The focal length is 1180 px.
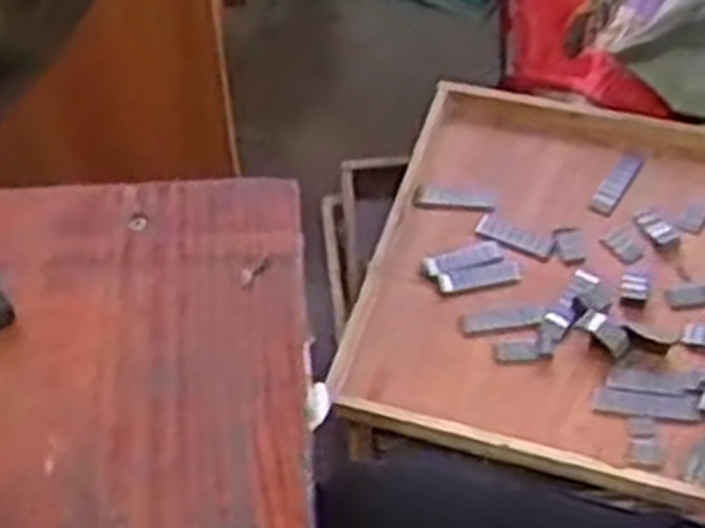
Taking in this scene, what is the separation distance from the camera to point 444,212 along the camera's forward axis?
4.049 ft

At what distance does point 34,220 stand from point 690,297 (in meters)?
0.780

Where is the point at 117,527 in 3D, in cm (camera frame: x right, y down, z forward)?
(-8.7, 9.8, 43.4)

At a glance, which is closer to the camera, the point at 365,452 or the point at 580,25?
the point at 365,452

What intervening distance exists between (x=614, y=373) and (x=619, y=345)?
28mm

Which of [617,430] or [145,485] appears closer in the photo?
[145,485]

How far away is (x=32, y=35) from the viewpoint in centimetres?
29.7

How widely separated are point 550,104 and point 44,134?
571 mm

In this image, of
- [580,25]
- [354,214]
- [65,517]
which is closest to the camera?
[65,517]

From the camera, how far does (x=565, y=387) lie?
1.101 meters

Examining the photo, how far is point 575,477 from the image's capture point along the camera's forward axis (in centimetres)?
105.2

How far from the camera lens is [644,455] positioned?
105.6cm

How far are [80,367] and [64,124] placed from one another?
0.553 m

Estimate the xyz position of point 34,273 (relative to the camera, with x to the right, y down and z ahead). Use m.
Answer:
(-0.137, 0.004, 0.502)

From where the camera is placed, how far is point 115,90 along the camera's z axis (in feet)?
3.224

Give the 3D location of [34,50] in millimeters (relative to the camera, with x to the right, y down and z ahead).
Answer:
(-82, -55, 301)

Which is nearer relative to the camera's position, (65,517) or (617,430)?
(65,517)

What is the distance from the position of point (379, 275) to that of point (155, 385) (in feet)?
2.358

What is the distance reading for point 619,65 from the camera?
129.5cm

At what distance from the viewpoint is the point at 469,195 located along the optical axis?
4.026ft

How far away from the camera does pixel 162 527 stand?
435 millimetres

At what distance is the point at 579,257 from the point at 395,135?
54.8 centimetres

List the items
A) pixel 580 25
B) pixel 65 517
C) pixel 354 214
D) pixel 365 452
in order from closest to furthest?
pixel 65 517 → pixel 365 452 → pixel 354 214 → pixel 580 25
